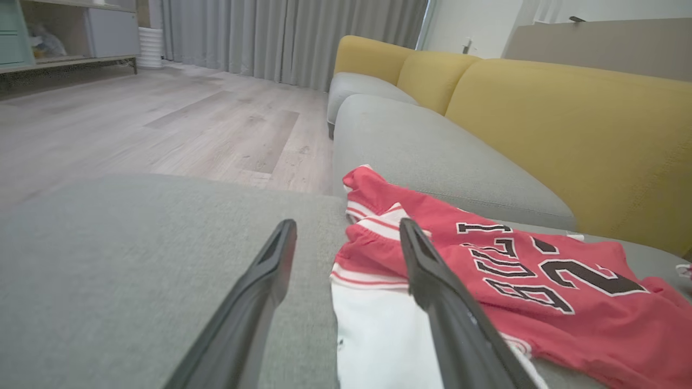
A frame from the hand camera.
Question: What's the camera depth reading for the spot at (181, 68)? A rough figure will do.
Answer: Approx. 9 ft

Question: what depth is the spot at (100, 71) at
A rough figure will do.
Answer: Approx. 7 ft

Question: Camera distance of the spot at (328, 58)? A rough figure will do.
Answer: Approx. 10 ft

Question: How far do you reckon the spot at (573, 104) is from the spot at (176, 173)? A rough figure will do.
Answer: Approx. 4 ft

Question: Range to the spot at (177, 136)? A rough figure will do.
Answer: Approx. 4 ft

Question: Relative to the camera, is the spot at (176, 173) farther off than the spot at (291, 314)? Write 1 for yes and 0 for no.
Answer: 1

